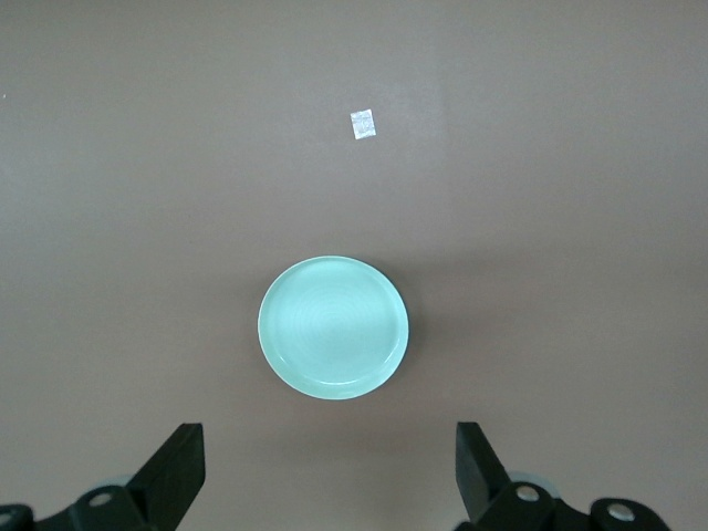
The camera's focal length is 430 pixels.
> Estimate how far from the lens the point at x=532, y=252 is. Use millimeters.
515
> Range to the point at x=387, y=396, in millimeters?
563
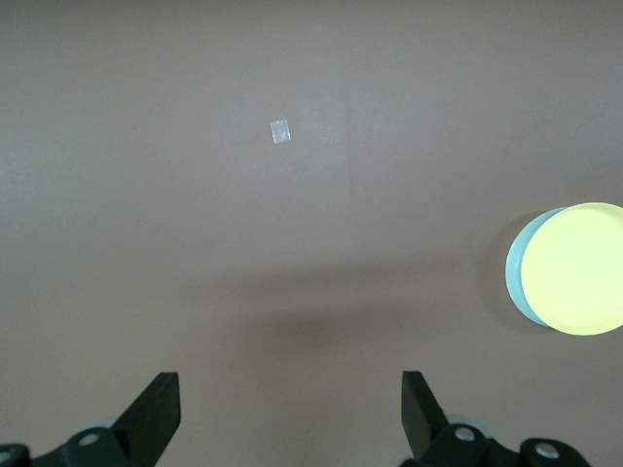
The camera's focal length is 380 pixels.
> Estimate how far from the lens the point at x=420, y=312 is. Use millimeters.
565
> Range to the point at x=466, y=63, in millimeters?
514
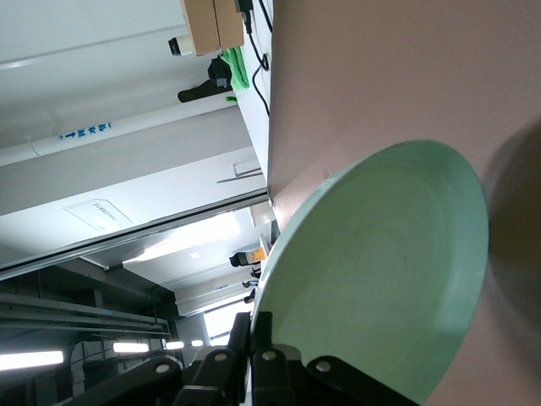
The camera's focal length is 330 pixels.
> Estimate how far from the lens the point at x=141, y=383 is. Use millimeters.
101
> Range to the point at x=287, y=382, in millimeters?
97
